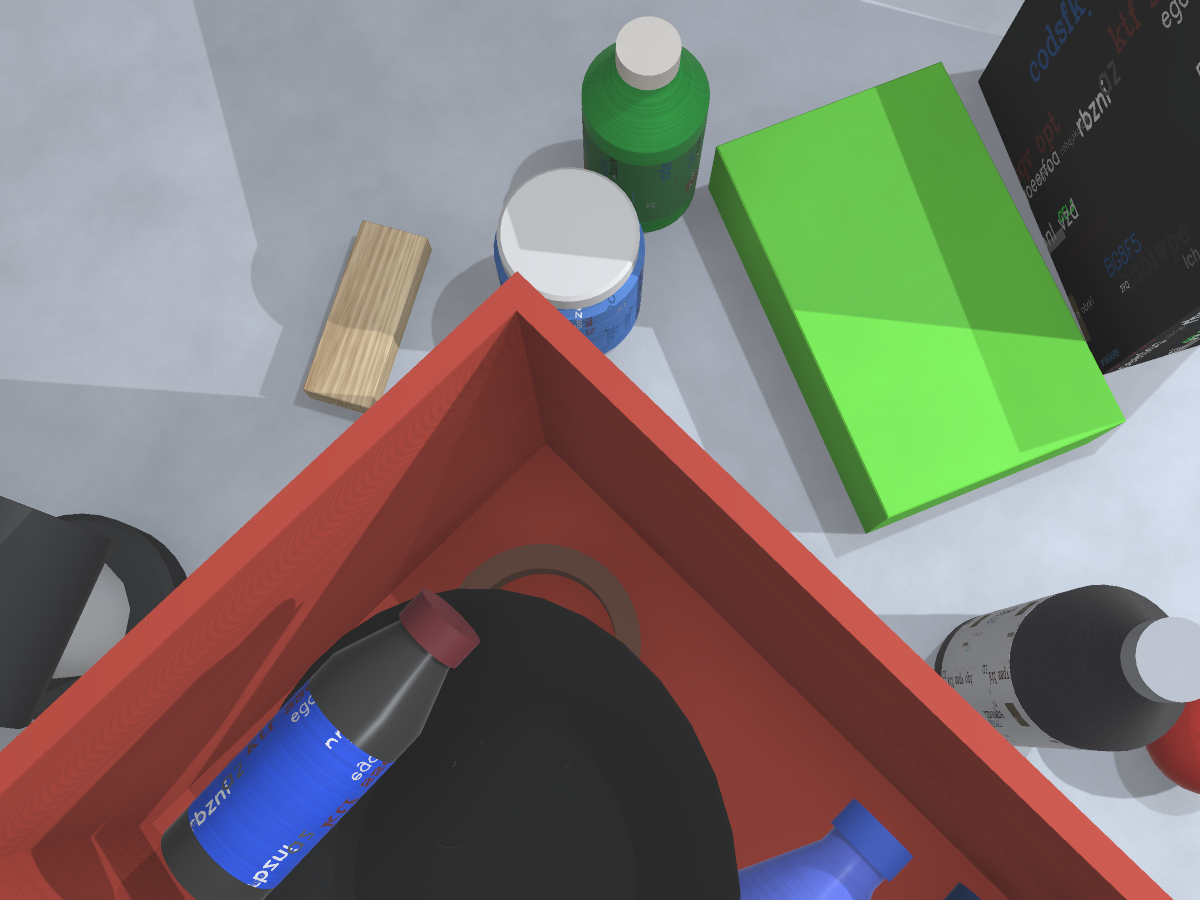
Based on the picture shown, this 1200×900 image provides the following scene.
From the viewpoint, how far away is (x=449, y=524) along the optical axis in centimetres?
62.3

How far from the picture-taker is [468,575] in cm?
61.5

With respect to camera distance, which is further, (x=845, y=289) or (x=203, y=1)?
(x=203, y=1)

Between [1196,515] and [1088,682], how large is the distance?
0.23 meters

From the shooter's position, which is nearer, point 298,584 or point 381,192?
point 298,584

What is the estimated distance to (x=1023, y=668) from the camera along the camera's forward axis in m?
0.49

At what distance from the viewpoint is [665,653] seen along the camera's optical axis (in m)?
0.63

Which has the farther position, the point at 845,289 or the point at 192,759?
the point at 845,289

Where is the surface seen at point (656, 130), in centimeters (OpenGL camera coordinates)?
(2.7, 15.3, -58.0)

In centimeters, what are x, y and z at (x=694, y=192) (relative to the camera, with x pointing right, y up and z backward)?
(5.4, 14.6, -68.9)

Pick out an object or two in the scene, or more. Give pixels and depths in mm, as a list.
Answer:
- block [368,317]: 654 mm
- bottle [316,756]: 440 mm

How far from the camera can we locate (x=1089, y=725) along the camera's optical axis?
47.4 cm

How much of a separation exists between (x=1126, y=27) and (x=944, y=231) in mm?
127

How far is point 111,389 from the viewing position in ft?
2.18

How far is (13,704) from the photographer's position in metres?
0.50

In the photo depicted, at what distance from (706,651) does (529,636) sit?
18.6 cm

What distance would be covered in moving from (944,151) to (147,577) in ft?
1.52

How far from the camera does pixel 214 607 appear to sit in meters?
0.43
